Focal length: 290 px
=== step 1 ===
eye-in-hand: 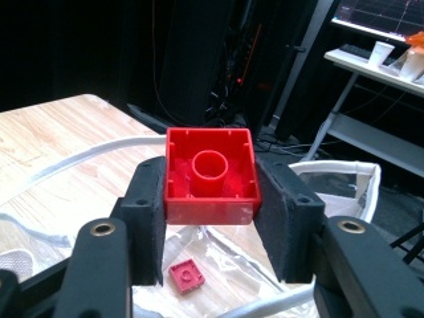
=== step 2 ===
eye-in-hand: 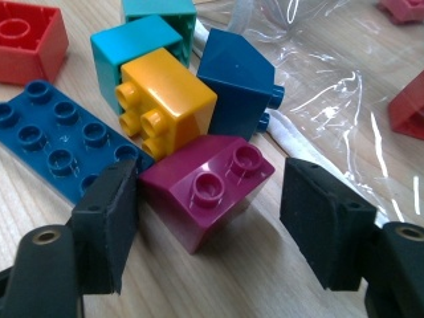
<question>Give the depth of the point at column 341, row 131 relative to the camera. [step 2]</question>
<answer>Approximately 0.15 metres.</answer>
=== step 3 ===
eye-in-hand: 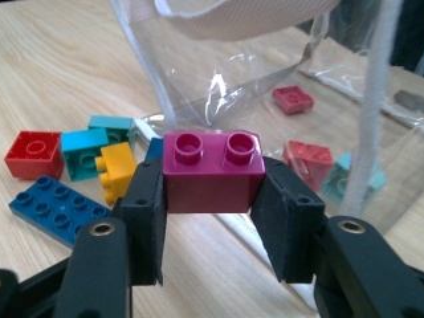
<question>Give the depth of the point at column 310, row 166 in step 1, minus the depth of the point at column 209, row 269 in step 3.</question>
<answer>0.07 metres.</answer>
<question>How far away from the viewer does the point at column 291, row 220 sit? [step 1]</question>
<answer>Approximately 0.07 metres.</answer>
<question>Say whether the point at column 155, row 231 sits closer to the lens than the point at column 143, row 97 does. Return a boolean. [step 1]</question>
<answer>True</answer>
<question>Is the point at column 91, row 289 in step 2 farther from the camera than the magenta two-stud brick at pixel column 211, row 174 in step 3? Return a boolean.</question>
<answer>False</answer>
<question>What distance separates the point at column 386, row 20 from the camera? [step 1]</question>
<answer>Approximately 1.50 metres.</answer>
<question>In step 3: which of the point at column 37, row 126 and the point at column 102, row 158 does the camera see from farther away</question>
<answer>The point at column 37, row 126.</answer>
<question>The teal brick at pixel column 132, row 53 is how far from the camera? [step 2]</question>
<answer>Approximately 0.11 metres.</answer>
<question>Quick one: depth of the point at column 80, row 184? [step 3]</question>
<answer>Approximately 0.20 metres.</answer>
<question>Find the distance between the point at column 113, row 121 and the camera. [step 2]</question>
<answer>Approximately 0.13 metres.</answer>
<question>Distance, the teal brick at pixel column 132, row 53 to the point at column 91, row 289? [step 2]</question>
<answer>Approximately 0.08 metres.</answer>
